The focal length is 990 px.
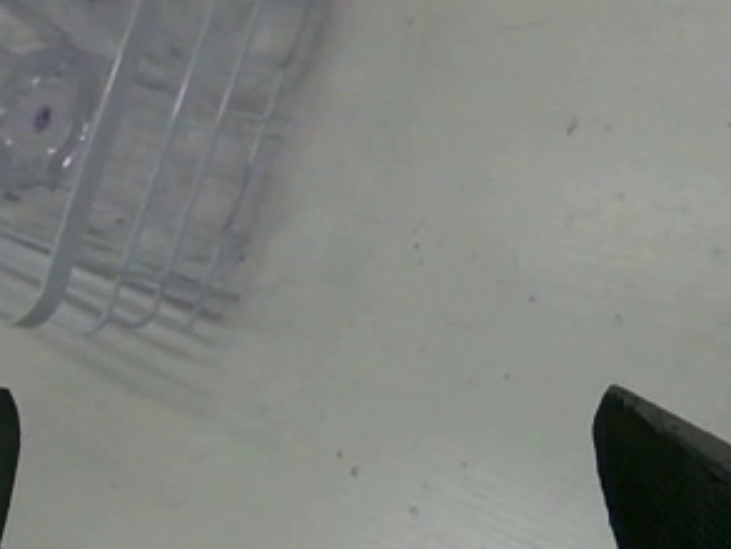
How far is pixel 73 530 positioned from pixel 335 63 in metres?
0.27

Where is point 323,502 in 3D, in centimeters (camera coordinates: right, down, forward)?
(-1.8, 9.3, 40.4)

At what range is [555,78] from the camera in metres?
0.38

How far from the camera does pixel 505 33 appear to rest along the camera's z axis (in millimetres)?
403

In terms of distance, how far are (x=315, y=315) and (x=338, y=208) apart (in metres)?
0.05

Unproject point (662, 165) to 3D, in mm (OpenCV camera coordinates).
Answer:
(104, -38, 350)

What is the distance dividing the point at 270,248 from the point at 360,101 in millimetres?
79

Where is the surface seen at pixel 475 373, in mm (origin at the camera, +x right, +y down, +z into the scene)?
(41, 37, 376)

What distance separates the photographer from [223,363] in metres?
0.46

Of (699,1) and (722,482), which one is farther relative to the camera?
(699,1)

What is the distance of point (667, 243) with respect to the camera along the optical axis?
1.123 ft

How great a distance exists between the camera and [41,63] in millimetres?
407

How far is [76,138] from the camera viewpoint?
1.260ft

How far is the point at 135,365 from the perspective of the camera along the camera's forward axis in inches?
19.44

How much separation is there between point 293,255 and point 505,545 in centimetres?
16.2

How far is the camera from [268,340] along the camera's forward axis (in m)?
0.44

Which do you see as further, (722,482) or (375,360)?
(375,360)

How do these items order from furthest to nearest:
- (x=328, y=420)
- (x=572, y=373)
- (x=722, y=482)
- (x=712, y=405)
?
(x=328, y=420)
(x=572, y=373)
(x=712, y=405)
(x=722, y=482)

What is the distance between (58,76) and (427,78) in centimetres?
15.6

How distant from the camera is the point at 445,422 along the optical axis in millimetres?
379

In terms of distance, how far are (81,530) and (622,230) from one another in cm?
30.7

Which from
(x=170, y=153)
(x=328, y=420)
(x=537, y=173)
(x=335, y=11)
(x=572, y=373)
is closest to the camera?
(x=572, y=373)

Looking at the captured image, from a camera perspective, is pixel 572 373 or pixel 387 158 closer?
pixel 572 373
